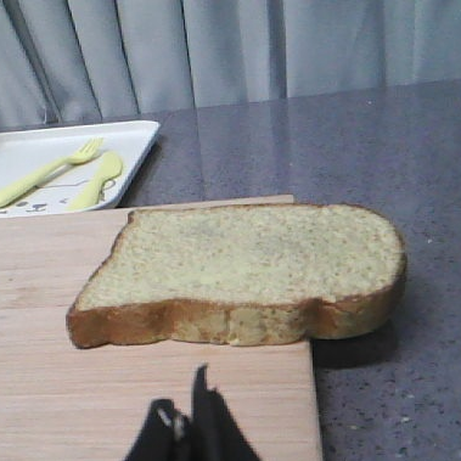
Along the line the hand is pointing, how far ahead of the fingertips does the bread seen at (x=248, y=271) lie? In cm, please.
That'd be 15.8 cm.
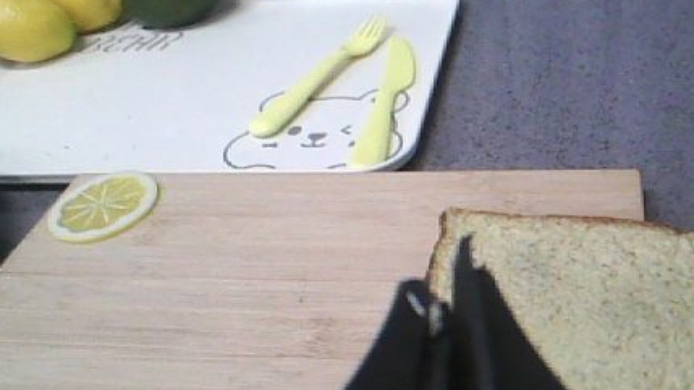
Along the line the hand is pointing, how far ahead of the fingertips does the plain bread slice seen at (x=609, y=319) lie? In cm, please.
That'd be 17.4 cm.
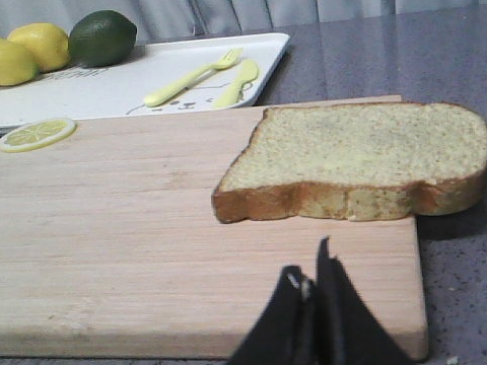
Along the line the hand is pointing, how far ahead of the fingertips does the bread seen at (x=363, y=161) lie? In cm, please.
That'd be 15.4 cm.
